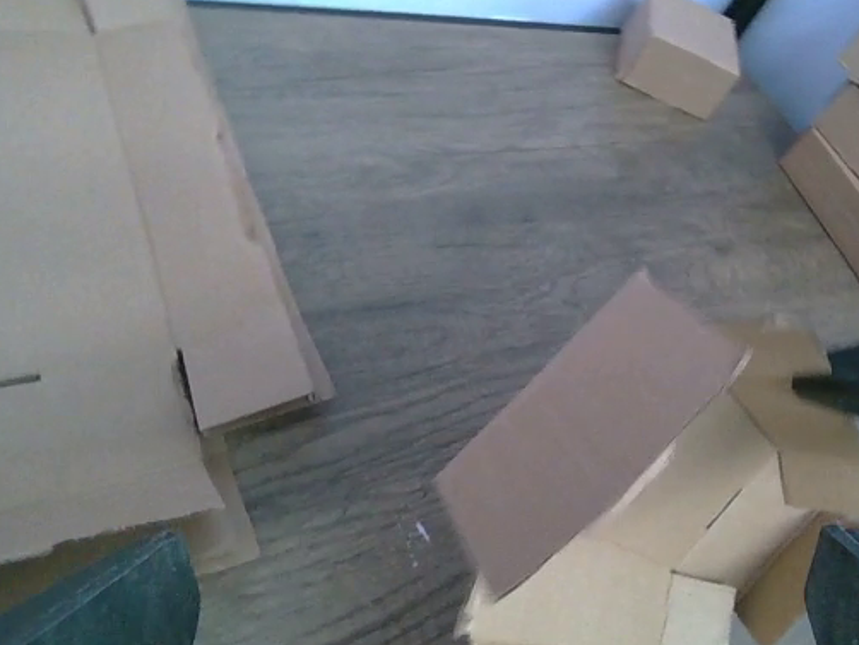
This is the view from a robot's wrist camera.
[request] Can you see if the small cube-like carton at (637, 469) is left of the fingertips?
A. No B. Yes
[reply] A
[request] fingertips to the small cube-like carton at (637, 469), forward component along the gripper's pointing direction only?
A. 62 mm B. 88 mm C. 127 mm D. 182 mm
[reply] A
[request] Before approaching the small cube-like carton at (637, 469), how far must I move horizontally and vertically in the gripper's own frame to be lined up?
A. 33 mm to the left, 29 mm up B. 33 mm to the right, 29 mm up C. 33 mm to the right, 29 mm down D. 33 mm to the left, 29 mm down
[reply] C
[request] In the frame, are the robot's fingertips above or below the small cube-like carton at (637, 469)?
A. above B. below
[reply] B
